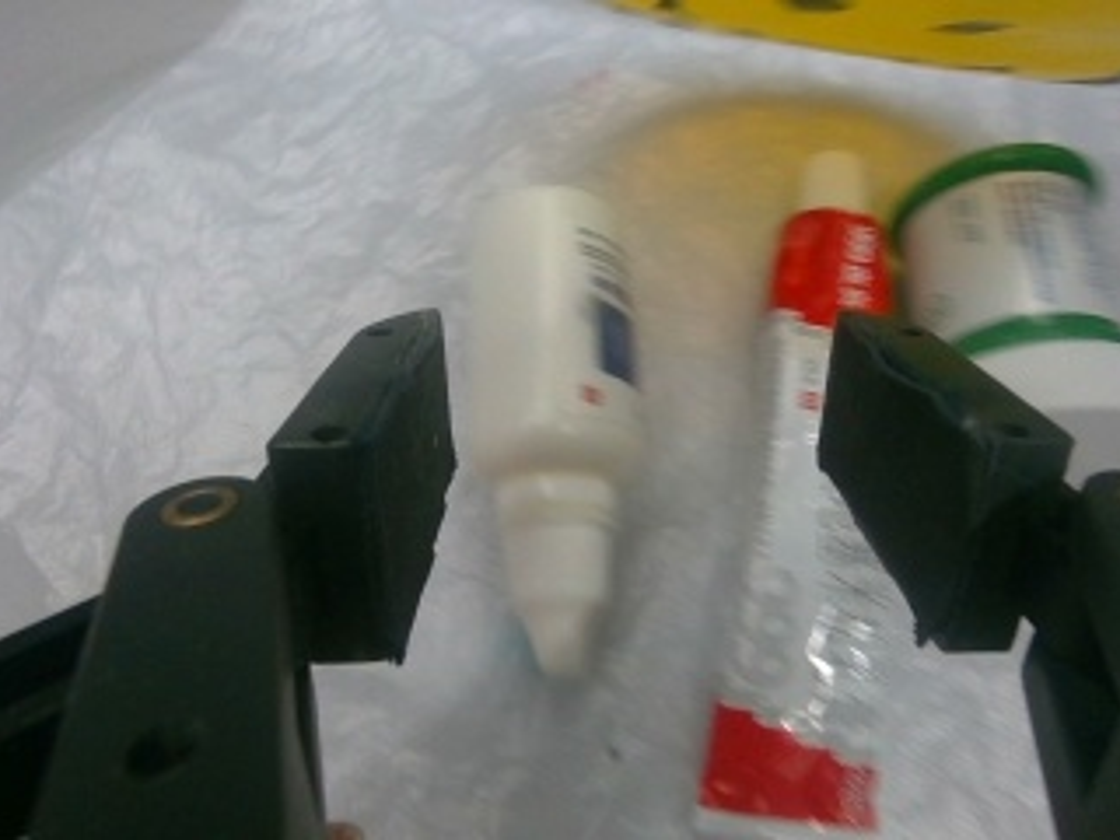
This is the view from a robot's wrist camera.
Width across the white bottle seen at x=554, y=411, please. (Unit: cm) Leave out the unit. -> 2.9
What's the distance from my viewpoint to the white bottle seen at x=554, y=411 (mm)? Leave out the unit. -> 130
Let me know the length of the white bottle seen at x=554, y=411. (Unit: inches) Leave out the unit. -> 3.7
